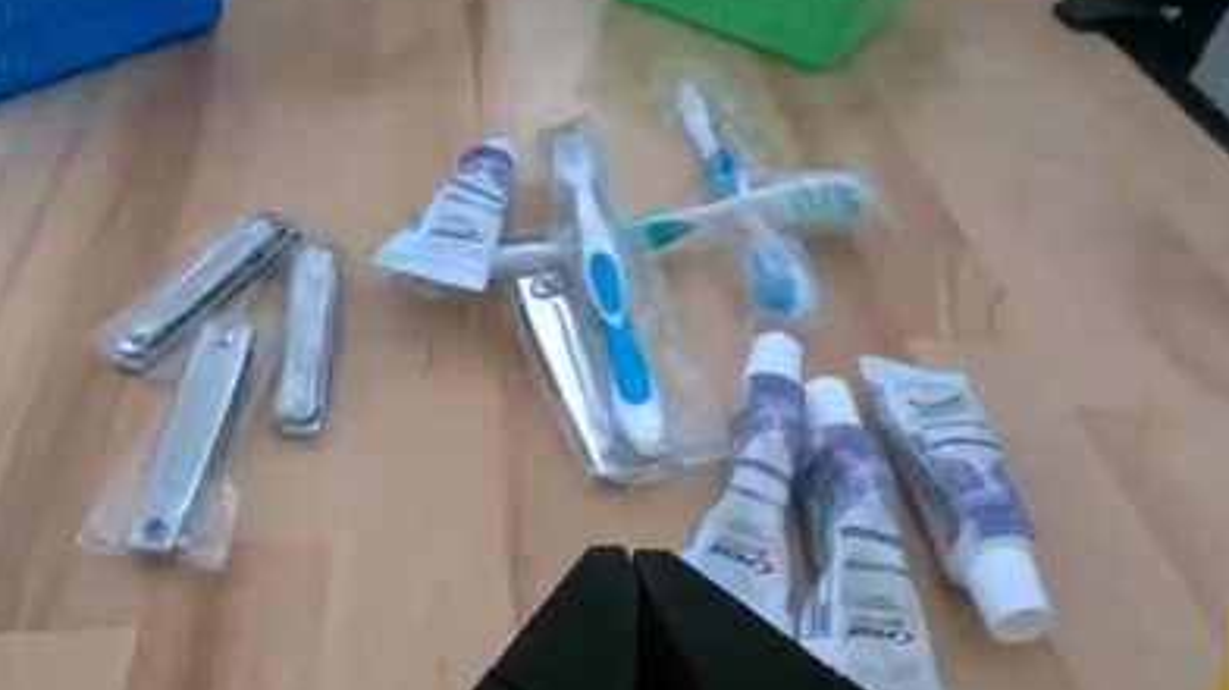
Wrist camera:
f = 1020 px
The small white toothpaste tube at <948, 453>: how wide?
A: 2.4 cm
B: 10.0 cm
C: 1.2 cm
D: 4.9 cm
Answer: A
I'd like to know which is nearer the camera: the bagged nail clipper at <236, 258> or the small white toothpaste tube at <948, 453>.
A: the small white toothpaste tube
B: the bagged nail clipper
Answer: A
